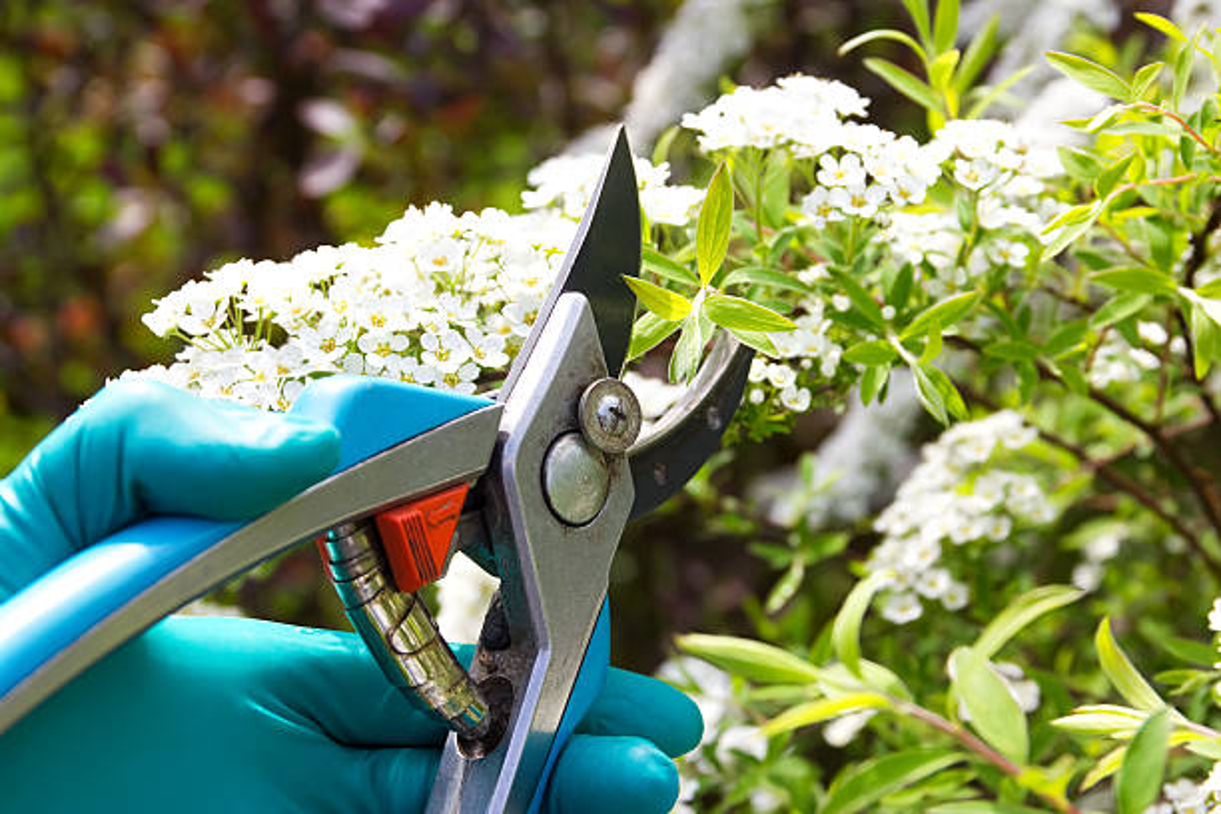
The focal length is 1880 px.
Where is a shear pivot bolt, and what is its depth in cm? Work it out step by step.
Position in the image: (575, 479)
Edge pixels: (569, 433), (581, 523)
Size in pixels = √((581 − 569)² + (523 − 433)²) = 91 px
Actual size ≈ 1.8 cm
Depth = focal length × actual size / size in pixels = 1880 × 1.8 / 91 = 37.2 cm
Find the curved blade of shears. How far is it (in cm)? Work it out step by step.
Position in the image: (599, 264)
Edge pixels: (503, 400), (623, 128)
Size in pixels = √((623 − 503)² + (400 − 128)²) = 297 px
Actual size ≈ 6.0 cm
Depth = focal length × actual size / size in pixels = 1880 × 6.0 / 297 = 38.0 cm
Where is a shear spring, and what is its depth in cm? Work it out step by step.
Position in the image: (402, 631)
Edge pixels: (330, 529), (477, 739)
Size in pixels = √((477 − 330)² + (739 − 529)²) = 256 px
Actual size ≈ 4.8 cm
Depth = focal length × actual size / size in pixels = 1880 × 4.8 / 256 = 35.2 cm
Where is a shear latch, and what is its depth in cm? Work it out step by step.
Position in the image: (421, 537)
Edge pixels: (396, 583), (459, 483)
Size in pixels = √((459 − 396)² + (583 − 483)²) = 118 px
Actual size ≈ 2.2 cm
Depth = focal length × actual size / size in pixels = 1880 × 2.2 / 118 = 35.1 cm
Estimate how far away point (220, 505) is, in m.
0.321
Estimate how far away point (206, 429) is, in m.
0.333
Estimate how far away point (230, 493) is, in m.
0.319
